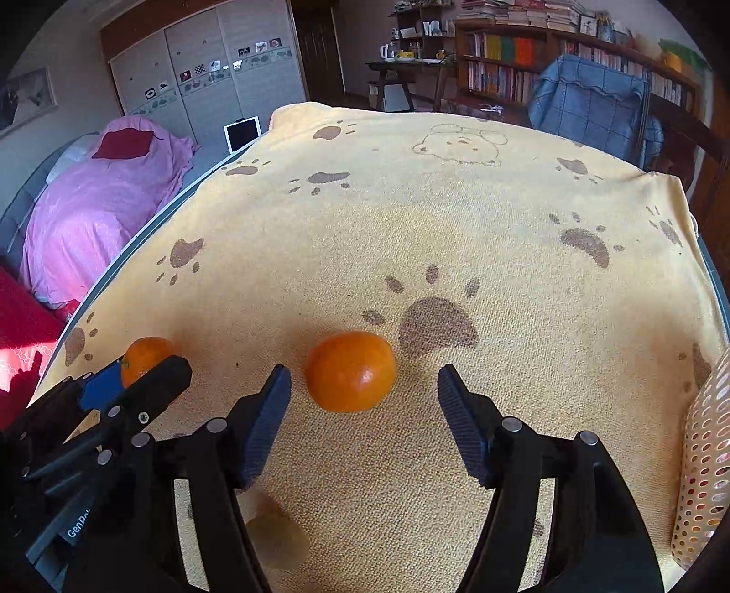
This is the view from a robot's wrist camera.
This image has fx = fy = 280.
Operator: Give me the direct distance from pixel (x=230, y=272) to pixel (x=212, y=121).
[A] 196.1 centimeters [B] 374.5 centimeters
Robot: [B] 374.5 centimeters
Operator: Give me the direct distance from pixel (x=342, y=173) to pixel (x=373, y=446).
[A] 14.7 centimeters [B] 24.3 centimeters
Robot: [B] 24.3 centimeters
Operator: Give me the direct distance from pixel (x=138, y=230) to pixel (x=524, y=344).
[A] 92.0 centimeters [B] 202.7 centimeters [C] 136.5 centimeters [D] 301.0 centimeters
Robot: [C] 136.5 centimeters
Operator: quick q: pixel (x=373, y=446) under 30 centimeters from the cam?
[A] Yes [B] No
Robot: [A] Yes
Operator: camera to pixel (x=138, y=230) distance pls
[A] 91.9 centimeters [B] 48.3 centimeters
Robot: [A] 91.9 centimeters
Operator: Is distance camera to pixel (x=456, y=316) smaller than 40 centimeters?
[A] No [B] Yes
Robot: [B] Yes
